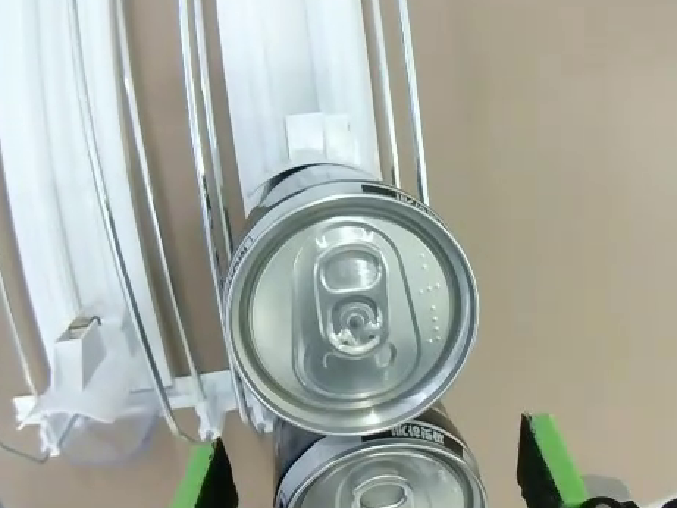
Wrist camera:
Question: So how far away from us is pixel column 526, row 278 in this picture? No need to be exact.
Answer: Its depth is about 273 millimeters.

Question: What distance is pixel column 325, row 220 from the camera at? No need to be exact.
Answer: 108 millimeters, roughly.

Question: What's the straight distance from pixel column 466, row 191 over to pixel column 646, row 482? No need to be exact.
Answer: 262 millimeters or so.

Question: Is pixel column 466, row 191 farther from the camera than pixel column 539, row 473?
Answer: Yes.

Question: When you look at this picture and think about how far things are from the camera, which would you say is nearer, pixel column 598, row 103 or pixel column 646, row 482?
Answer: That would be pixel column 598, row 103.

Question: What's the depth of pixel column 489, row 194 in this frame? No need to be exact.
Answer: Roughly 261 millimeters.

